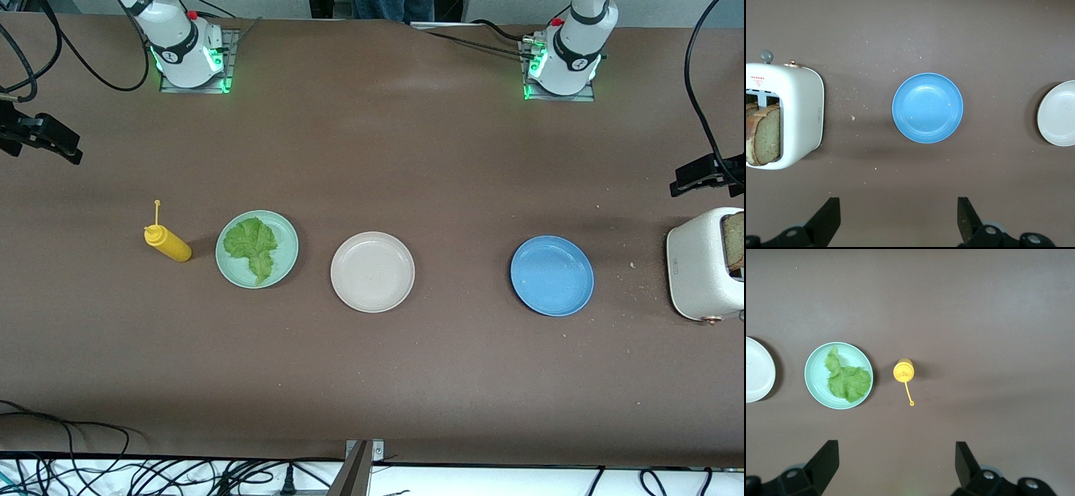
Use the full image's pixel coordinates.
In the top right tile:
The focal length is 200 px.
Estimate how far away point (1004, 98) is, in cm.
58.5
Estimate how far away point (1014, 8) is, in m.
0.531
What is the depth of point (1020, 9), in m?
0.532
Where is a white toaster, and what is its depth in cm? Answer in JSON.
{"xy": [800, 113], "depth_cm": 42.6}
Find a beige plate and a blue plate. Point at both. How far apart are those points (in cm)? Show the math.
Beige plate: at (1058, 113), depth: about 59.6 cm
Blue plate: at (927, 107), depth: about 57.2 cm
Gap in the image plane: about 39.9 cm
Depth gap = 59.6 - 57.2 = 2.4 cm
Straight-line distance = sqrt(gap in the image plane^2 + depth gap^2) = sqrt(39.9^2 + 2.4^2) = 40.0 cm
